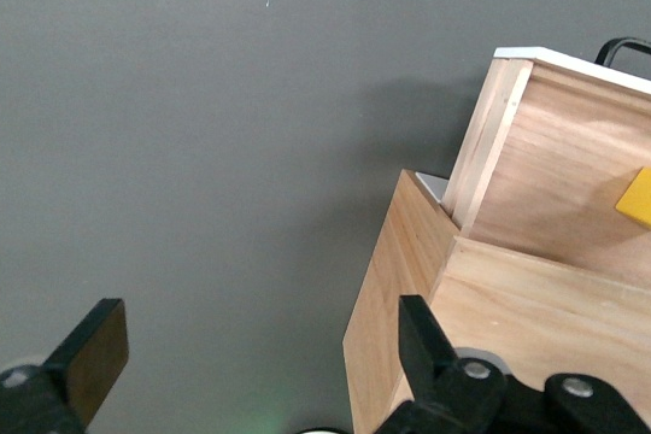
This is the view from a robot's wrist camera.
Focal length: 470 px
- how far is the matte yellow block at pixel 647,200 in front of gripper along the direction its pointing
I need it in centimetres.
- 24.5 centimetres
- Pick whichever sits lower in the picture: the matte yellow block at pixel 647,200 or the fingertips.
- The fingertips
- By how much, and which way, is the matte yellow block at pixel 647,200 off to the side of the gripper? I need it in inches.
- Right 12.6 inches
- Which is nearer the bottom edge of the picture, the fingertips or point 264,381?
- Point 264,381
